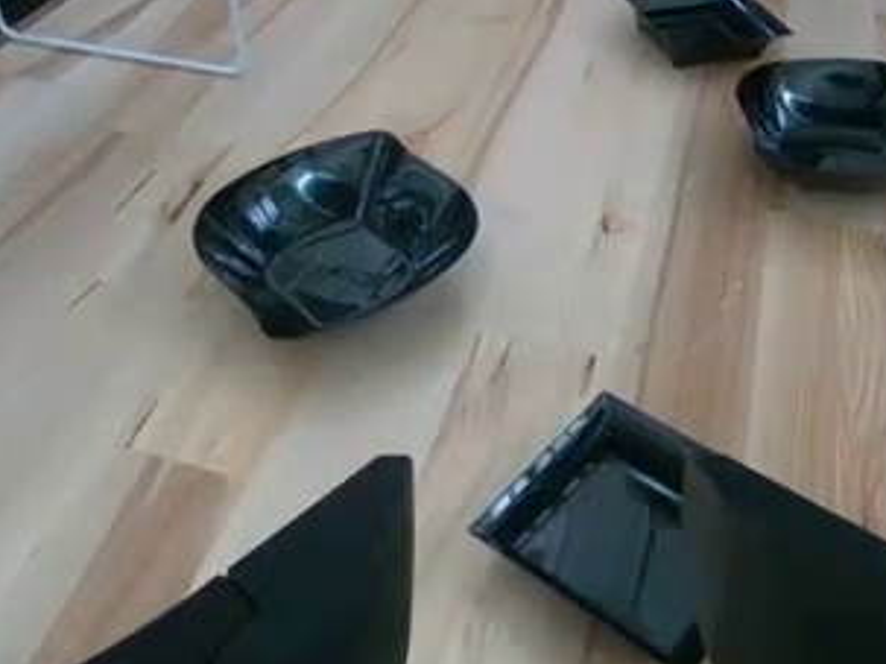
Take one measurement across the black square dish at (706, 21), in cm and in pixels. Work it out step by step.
True size ≈ 6.5 cm
Opposite edges: (640, 29), (771, 13)
Size in the image = √((771 − 640)² + (29 − 13)²) = 132 px
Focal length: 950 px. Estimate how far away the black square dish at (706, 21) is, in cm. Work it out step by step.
Distance from the camera = focal length × true size ÷ size in the image = 950 × 6.5 ÷ 132 = 46.8 cm
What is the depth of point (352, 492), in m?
0.09
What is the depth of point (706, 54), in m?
0.44
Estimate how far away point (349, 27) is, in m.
0.46
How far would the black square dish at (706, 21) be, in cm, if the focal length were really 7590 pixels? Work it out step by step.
Distance from the camera = focal length × true size ÷ size in the image = 7590 × 6.5 ÷ 132 = 373.8 cm
